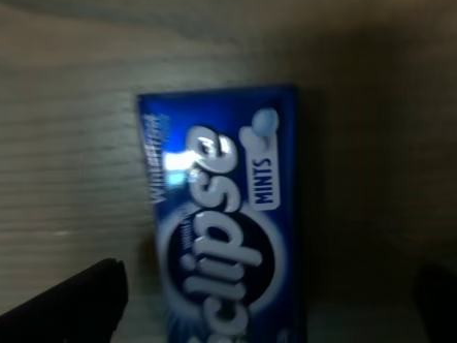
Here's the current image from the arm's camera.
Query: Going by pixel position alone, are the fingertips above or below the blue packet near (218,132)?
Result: below
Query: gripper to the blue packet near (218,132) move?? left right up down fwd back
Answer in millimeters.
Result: left 13 millimetres; up 44 millimetres; back 5 millimetres
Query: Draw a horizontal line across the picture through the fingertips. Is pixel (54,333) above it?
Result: no
